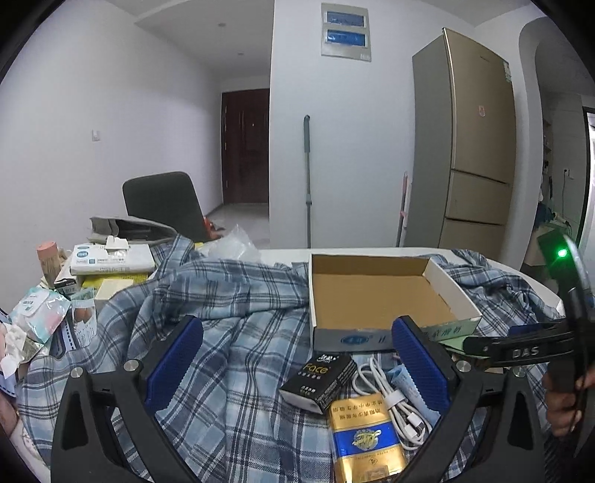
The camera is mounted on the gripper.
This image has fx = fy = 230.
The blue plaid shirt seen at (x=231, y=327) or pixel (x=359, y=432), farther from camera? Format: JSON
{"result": "blue plaid shirt seen at (x=231, y=327)"}
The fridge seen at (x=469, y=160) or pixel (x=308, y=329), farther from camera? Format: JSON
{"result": "fridge seen at (x=469, y=160)"}
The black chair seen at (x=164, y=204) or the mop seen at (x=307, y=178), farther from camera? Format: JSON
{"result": "mop"}
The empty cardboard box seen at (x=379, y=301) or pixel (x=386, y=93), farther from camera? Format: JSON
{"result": "pixel (x=386, y=93)"}
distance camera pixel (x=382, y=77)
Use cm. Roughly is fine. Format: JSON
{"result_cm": 109}
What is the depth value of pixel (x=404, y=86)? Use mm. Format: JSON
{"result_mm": 1102}
